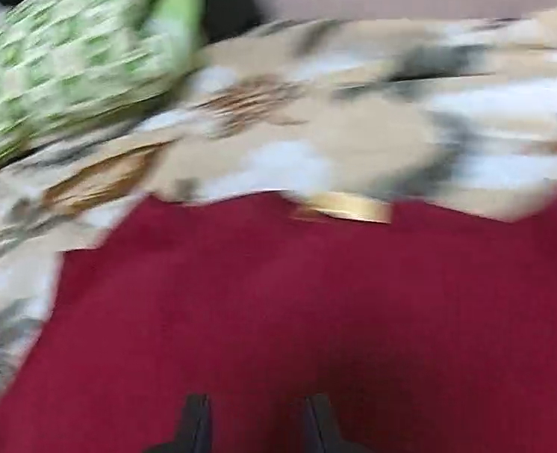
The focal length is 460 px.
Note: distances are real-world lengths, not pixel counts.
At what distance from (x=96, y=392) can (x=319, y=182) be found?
21.9 centimetres

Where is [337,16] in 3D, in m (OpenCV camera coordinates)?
(0.066, -0.229, 0.461)

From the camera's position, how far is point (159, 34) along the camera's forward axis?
0.49 m

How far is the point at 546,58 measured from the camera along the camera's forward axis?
35.1cm

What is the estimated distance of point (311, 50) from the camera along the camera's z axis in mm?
481

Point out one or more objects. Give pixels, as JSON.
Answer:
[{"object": "garment", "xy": [356, 330]}]

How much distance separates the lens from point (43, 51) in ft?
1.57

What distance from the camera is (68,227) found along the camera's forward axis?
0.44m

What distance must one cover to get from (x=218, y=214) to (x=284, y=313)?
12.9 centimetres

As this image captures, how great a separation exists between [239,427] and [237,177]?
0.801ft

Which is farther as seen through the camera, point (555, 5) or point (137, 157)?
point (137, 157)

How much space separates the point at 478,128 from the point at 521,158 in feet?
0.14

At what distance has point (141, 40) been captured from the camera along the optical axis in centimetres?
48.3

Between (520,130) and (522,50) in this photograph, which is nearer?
(520,130)

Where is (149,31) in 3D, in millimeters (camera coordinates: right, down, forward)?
(-145, -234, 493)

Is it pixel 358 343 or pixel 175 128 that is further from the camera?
pixel 175 128

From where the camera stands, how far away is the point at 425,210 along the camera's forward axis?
0.28 m

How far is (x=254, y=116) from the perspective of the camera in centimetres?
42.3
